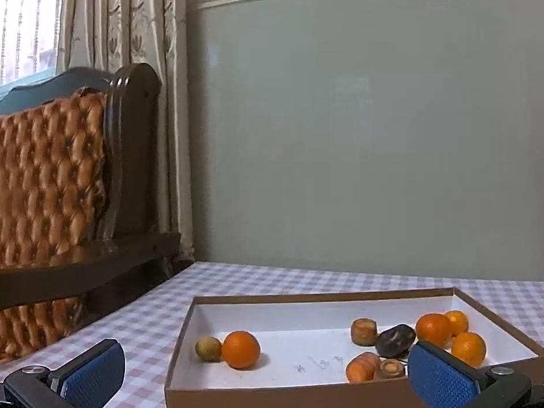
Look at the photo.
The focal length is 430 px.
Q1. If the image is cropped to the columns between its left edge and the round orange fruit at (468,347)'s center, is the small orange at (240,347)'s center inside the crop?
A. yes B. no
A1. A.

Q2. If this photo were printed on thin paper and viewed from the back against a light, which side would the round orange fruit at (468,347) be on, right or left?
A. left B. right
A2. A.

